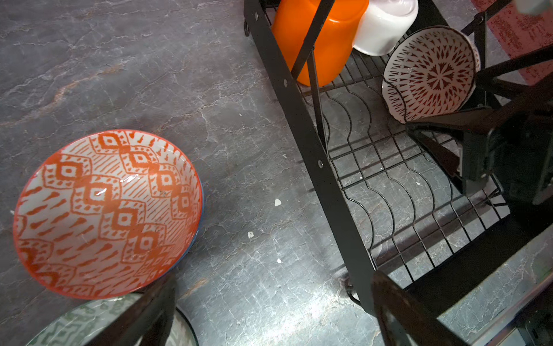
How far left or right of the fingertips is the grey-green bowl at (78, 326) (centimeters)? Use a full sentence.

The side offset from the fingertips to the grey-green bowl at (78, 326) works out to 13.4 cm left.

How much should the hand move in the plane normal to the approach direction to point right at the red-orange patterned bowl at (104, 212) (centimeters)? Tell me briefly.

The gripper should go 15.3 cm left and 2.3 cm down.

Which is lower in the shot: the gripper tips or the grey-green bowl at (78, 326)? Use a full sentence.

In the shot, the grey-green bowl at (78, 326) appears lower than the gripper tips.

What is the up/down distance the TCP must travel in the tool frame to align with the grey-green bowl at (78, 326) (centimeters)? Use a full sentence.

On the wrist cam picture, the grey-green bowl at (78, 326) is away from where the fingers aim, vertically, by 6.1 cm down.

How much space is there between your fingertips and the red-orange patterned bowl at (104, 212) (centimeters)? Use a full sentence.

The gap from the gripper tips to the red-orange patterned bowl at (104, 212) is around 17.6 cm.

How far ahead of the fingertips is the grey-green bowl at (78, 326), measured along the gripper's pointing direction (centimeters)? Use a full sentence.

The along-axis distance from the fingertips to the grey-green bowl at (78, 326) works out to 1.5 cm.

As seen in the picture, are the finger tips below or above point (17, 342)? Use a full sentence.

In the picture, the finger tips are above point (17, 342).

